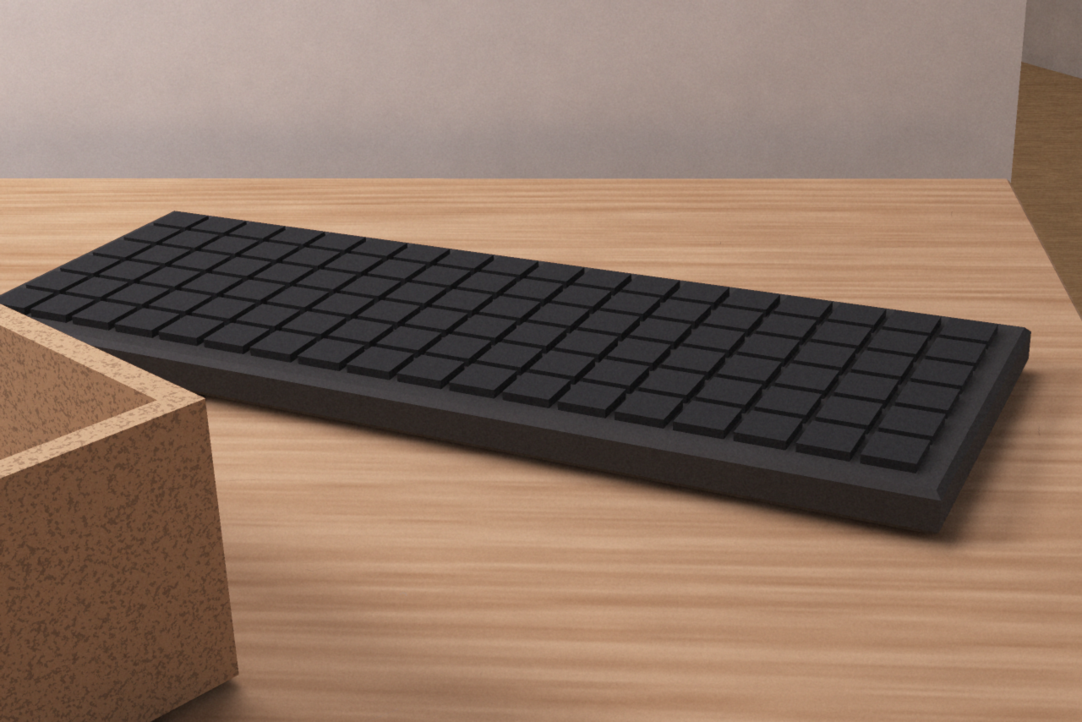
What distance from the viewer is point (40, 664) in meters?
0.364

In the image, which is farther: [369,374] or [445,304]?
[445,304]

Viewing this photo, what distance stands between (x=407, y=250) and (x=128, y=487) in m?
0.282

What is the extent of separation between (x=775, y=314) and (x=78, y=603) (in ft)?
0.930

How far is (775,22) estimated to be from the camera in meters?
0.799

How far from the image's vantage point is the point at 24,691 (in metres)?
0.363

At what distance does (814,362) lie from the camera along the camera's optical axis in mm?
530

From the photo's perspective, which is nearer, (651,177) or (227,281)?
(227,281)

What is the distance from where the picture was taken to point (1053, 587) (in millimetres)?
438

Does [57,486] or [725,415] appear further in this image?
[725,415]

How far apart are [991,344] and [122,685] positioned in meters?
0.306

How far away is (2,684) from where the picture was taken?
358mm

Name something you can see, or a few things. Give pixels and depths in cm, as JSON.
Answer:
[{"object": "keyboard", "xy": [554, 360], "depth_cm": 53.7}]

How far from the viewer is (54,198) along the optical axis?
779mm

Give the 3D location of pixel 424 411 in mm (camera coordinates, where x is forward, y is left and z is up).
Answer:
(520, 37, -16)

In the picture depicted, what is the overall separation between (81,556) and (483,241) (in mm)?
362

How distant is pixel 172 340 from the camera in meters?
0.569

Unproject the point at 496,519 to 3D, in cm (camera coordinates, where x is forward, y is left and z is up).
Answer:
(48.1, 1.3, -4.6)
